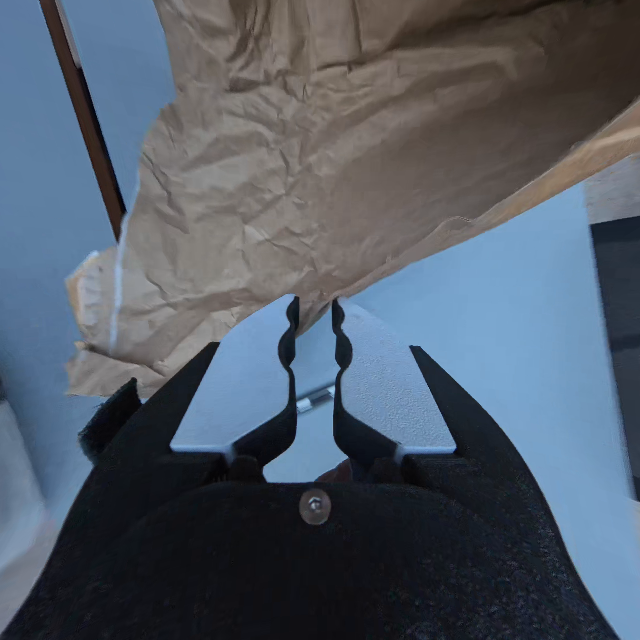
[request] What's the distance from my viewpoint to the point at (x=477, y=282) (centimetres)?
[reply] 35.9 cm
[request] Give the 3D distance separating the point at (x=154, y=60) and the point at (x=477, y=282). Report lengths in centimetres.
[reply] 45.7 cm
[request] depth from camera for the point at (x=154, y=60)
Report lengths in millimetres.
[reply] 289 mm
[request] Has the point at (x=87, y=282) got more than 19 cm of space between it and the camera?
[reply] yes
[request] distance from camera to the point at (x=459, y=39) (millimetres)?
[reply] 200 mm
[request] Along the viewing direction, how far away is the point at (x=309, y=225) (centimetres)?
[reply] 24.8 cm
